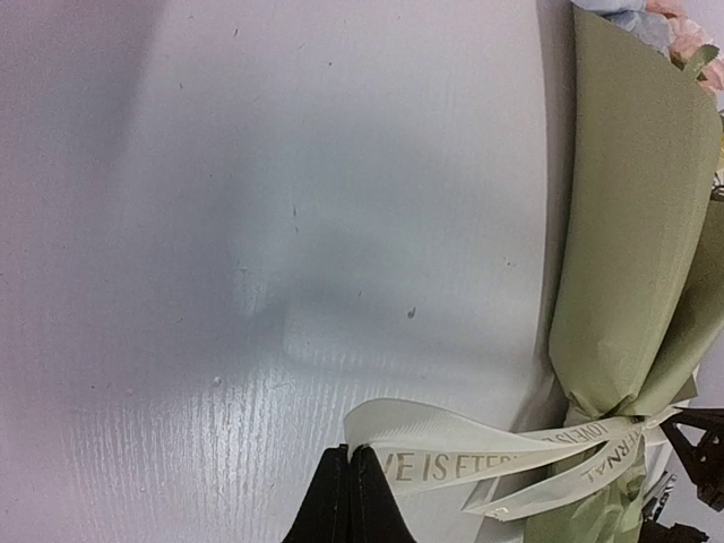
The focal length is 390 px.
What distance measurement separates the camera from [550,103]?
0.187 meters

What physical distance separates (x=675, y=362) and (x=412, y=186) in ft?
0.601

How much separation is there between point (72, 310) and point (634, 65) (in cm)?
26.0

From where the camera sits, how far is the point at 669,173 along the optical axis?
138mm

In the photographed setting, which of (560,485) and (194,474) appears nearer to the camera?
(194,474)

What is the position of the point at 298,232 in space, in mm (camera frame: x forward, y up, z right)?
(129, 11, -18)

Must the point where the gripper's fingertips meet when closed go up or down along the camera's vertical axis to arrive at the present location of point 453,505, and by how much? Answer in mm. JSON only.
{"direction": "down", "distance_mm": 85}

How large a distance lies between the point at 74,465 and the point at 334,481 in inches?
3.92

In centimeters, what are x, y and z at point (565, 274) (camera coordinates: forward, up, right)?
(19.3, -0.5, 11.9)

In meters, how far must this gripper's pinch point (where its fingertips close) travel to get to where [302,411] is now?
0.047

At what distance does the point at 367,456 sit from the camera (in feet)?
0.273

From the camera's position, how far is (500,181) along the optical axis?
17.1 centimetres

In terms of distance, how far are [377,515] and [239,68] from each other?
129mm

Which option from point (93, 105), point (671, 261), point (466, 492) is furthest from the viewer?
point (466, 492)

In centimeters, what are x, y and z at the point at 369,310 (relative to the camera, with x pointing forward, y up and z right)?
(14.5, -1.7, 0.6)

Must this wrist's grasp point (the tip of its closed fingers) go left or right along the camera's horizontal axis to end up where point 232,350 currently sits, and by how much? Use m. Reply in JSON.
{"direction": "left", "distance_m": 0.040}

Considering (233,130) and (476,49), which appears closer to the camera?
(233,130)

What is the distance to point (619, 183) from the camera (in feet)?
0.518

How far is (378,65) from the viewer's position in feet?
0.443

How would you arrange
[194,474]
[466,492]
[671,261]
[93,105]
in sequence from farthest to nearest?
[466,492] > [671,261] > [194,474] > [93,105]

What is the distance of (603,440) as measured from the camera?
0.168 metres

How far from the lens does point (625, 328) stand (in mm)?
162

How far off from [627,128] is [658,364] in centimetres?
13.2

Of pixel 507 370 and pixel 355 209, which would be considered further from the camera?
pixel 507 370

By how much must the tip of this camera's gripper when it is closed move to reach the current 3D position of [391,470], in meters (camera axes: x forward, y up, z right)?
(0.026, -0.019, 0.013)

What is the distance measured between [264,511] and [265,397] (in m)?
0.055

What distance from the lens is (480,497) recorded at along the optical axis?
0.616 feet
